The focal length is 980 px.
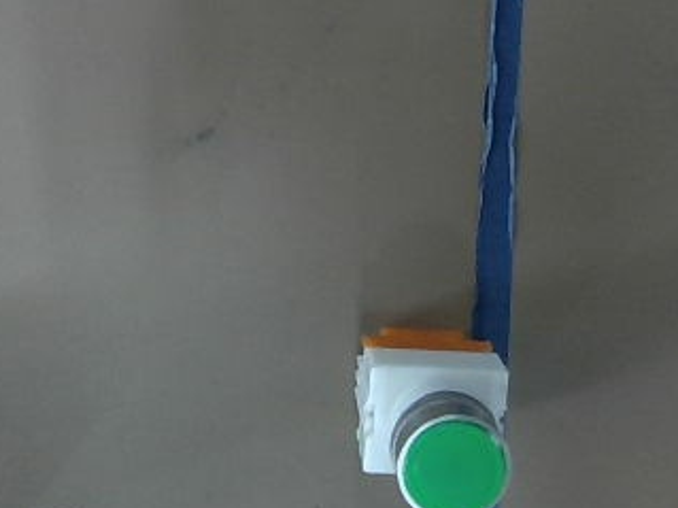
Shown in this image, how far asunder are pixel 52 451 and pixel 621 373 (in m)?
0.174

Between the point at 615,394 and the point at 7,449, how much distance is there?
0.185 meters

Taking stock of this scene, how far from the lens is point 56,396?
29.6 cm

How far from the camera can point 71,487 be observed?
0.304 meters

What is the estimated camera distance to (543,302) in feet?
0.974

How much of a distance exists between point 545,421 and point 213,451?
10.1 centimetres

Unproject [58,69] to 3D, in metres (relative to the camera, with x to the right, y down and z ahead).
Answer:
(-0.079, -0.052, 0.270)

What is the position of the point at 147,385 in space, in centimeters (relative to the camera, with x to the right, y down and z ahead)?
(-5.7, 3.9, 29.7)

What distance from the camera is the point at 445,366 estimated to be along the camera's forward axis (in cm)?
26.5

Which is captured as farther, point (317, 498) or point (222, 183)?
point (317, 498)

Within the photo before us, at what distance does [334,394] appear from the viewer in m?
0.301

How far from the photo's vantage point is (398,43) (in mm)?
274

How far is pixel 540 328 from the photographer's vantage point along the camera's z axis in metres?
0.299

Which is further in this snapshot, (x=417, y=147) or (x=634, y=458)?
(x=634, y=458)

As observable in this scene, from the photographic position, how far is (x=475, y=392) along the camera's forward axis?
0.265 metres

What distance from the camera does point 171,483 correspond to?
30.5 cm

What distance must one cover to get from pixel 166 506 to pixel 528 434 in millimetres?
113

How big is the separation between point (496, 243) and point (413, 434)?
68 millimetres

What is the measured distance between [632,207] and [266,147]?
0.355ft

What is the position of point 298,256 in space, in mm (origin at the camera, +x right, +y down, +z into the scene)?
(-12, 1, 289)

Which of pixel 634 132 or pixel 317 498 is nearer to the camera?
pixel 634 132
